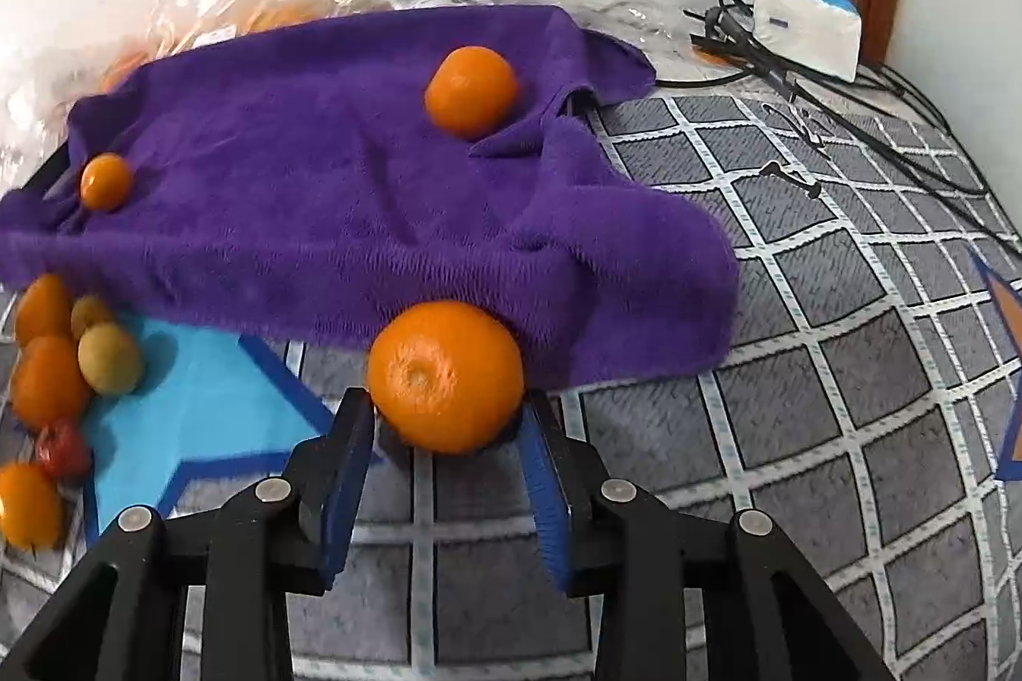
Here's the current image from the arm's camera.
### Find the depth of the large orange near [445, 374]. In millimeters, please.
The camera is 98 millimeters from the large orange near [445, 374].

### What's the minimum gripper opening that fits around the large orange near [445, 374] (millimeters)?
About 34 millimeters.

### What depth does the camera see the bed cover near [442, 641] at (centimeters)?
Somewhere near 8.7 centimeters.

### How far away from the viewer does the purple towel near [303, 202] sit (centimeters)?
The camera is 19.3 centimeters from the purple towel near [303, 202].

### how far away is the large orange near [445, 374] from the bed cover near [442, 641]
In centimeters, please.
Just about 6.6 centimeters.

